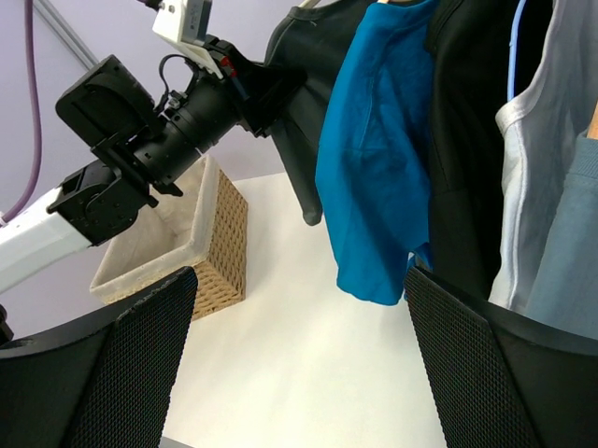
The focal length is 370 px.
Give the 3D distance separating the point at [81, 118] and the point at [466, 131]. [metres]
0.312
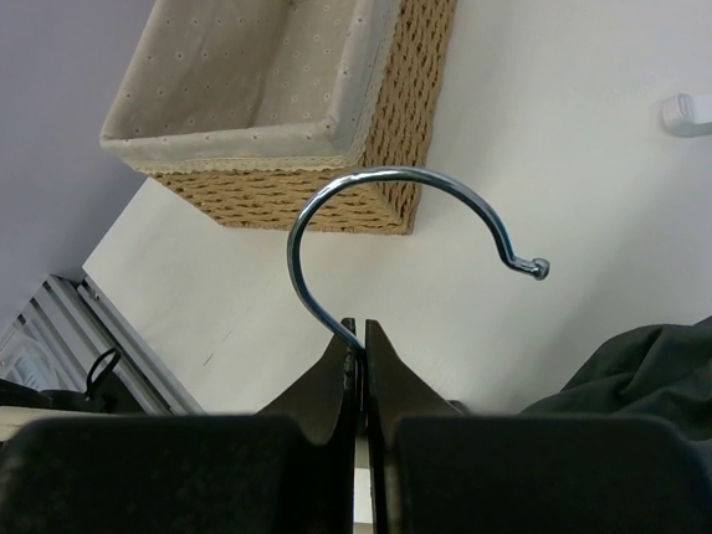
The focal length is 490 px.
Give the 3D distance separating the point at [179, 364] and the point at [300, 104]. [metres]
0.340
